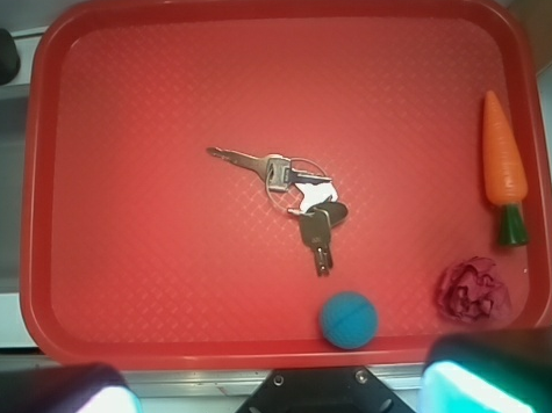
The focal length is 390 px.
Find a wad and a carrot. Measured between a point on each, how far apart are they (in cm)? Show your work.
Wad: at (473, 291), depth ~ 25.4 cm
Carrot: at (502, 167), depth ~ 28.2 cm
Difference across the image ~ 9.8 cm
Depth difference = 28.2 - 25.4 = 2.8 cm
Straight-line distance = sqrt(difference across the image**2 + depth difference**2) = sqrt(9.8**2 + 2.8**2) = 10.2 cm
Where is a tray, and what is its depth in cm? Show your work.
Position in the image: (165, 74)
Edge pixels: (23, 186), (547, 169)
Size in pixels = sqrt((547 - 23)**2 + (186 - 169)**2) = 524 px
True size ~ 40.5 cm
Depth = focal length * true size / size in pixels = 390 * 40.5 / 524 = 30.1 cm
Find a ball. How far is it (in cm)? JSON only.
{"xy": [348, 321], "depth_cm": 26.4}
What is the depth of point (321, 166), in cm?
30.4
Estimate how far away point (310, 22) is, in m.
0.32
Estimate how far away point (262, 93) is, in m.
0.31
